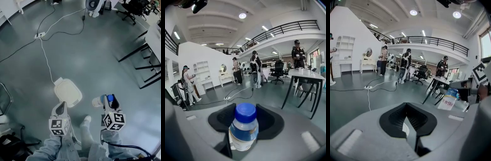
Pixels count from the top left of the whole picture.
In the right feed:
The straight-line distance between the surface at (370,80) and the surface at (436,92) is three hundred centimetres.
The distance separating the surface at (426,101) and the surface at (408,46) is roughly four hundred fifty-seven centimetres.
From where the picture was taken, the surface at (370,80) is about one hundred fifty-four centimetres away.
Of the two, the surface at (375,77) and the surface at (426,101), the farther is the surface at (375,77).
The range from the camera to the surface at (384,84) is one hundred sixty-one centimetres.
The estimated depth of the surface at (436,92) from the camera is two hundred thirteen centimetres.
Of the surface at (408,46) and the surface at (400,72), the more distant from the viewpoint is the surface at (408,46).
